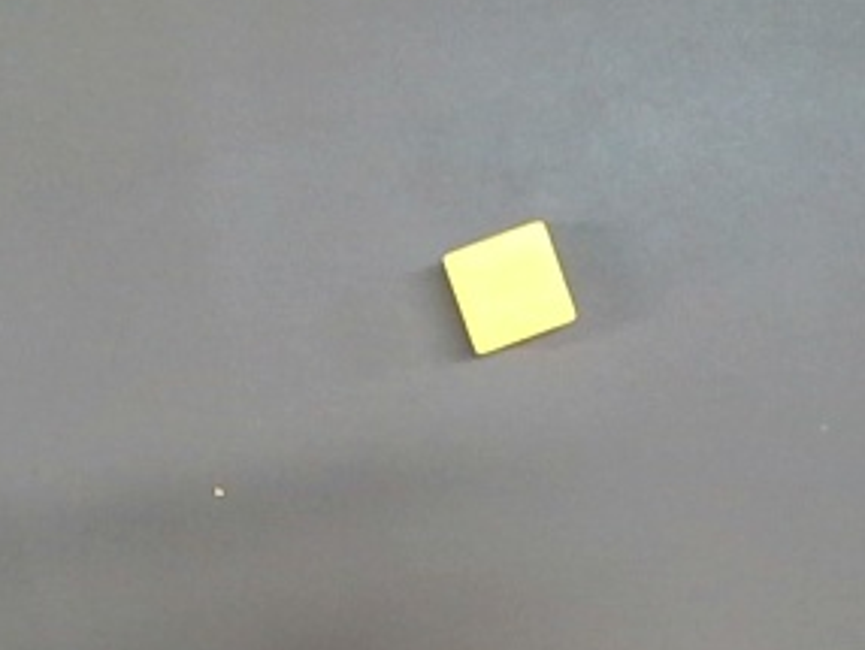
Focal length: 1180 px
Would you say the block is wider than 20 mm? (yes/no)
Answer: Yes
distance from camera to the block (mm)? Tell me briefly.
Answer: I'd estimate 532 mm.
